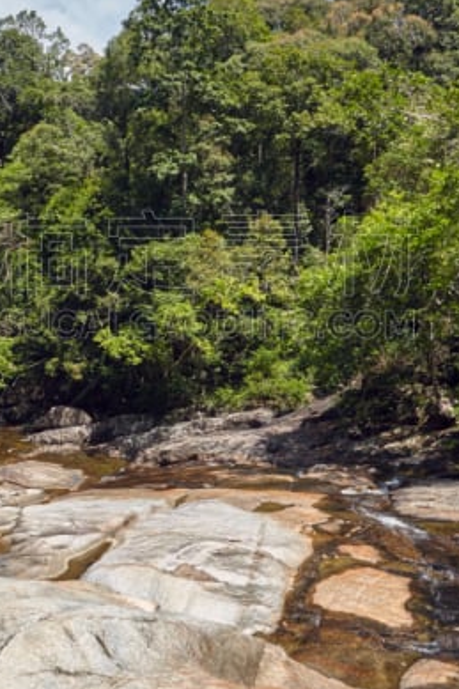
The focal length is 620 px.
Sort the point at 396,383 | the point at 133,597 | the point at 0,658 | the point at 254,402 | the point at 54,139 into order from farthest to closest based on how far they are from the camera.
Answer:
1. the point at 54,139
2. the point at 254,402
3. the point at 396,383
4. the point at 133,597
5. the point at 0,658

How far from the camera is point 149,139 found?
27.9m

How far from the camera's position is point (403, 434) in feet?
66.0

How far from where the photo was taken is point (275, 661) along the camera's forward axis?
20.1 feet

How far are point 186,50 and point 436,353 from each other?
1785cm

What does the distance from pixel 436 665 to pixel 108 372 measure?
70.9ft

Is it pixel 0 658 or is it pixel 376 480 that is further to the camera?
pixel 376 480

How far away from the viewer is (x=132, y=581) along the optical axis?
327 inches

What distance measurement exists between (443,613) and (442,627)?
0.43 meters

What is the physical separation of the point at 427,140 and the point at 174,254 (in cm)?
1056

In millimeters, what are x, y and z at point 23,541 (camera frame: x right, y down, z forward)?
(-3436, 3205, 10660)

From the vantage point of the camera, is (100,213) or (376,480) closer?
(376,480)

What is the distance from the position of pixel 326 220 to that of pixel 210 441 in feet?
51.9

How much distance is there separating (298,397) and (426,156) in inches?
397

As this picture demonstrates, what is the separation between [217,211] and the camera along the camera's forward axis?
28242mm

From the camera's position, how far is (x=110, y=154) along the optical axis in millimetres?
30310

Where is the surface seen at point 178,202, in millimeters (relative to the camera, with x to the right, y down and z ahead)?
(-2319, -6438, 27315)

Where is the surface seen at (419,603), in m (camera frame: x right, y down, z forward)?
(2.47, 3.33, 8.73)

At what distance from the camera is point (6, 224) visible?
31.1 metres

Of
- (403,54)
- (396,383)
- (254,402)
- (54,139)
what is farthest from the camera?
(403,54)

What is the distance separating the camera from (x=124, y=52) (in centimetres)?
3045

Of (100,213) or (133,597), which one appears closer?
(133,597)

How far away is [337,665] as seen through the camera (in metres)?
7.11
